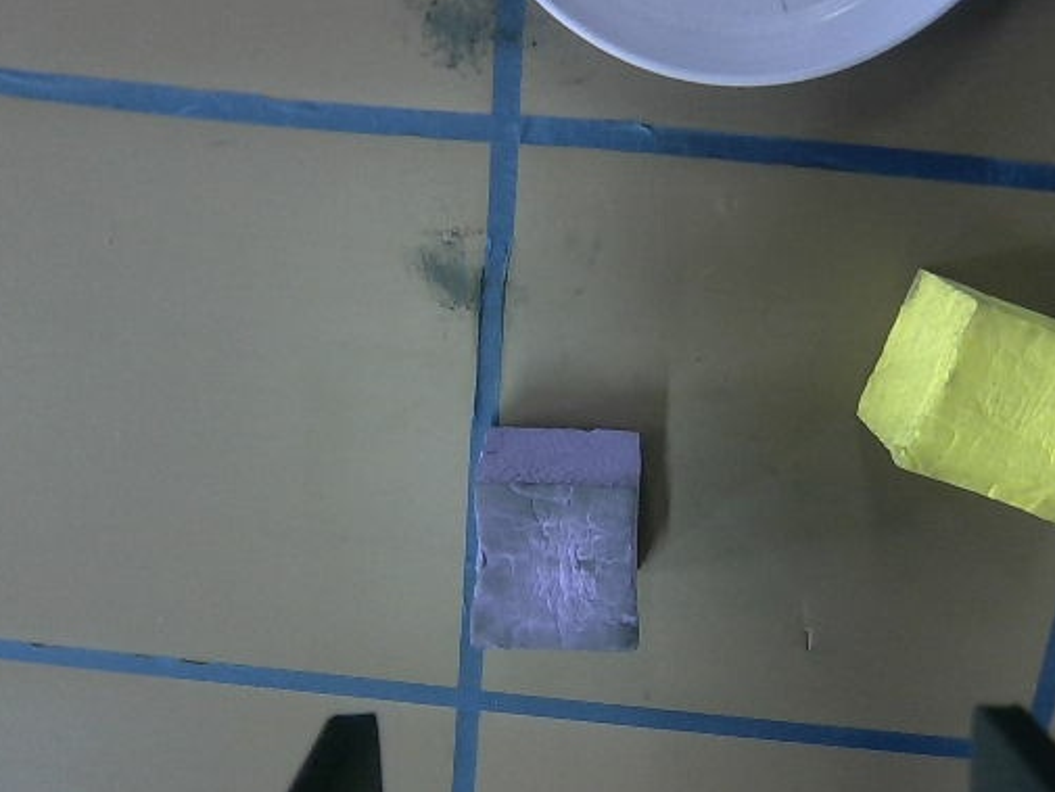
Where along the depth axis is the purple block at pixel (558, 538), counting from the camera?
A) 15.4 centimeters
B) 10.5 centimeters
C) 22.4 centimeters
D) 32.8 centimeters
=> D) 32.8 centimeters
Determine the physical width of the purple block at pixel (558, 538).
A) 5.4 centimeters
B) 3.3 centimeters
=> A) 5.4 centimeters
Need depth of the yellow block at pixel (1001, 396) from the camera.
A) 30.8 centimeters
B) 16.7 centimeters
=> A) 30.8 centimeters
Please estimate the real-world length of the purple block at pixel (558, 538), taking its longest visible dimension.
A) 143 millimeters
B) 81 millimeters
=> B) 81 millimeters
